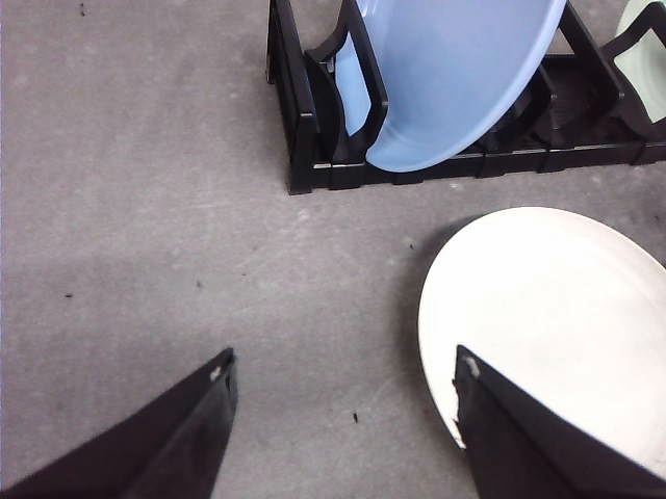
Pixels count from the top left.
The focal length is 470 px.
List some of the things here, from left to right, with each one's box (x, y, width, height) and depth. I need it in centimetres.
1. black dish rack: [266, 0, 400, 194]; 40.7 cm
2. light blue plate: [336, 0, 230, 173]; 30.7 cm
3. white plate: [419, 208, 247, 269]; 33.4 cm

